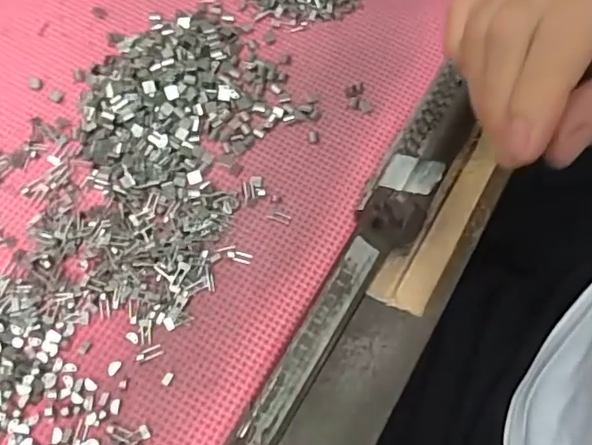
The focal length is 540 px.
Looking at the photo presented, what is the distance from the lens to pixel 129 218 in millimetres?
283

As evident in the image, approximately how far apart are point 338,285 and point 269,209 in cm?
5.8

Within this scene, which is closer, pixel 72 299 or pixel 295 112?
pixel 72 299

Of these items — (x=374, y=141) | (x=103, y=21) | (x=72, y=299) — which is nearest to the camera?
(x=72, y=299)

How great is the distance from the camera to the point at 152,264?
0.893 ft

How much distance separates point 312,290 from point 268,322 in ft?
0.090

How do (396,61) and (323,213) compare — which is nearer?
(323,213)

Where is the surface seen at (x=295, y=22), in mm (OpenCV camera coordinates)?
(0, -121, 335)

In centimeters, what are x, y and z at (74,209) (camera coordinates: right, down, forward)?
(-11.6, -0.7, 28.8)

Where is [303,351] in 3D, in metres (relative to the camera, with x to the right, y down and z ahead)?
(0.004, 0.062, 0.255)

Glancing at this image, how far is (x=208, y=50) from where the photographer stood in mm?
323

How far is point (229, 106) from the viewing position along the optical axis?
0.311 metres

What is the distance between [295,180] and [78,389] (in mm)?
149

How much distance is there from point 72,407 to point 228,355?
0.242ft

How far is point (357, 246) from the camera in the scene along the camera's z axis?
10.51 inches

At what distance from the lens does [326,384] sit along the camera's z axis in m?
0.270

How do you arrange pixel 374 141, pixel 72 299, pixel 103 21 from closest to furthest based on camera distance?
pixel 72 299 → pixel 374 141 → pixel 103 21

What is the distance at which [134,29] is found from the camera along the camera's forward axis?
1.104ft

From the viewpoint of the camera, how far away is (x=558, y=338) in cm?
34.8

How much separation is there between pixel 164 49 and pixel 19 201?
115 mm

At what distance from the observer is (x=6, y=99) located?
317mm

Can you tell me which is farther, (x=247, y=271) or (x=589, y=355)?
(x=589, y=355)

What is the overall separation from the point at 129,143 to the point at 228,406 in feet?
0.482
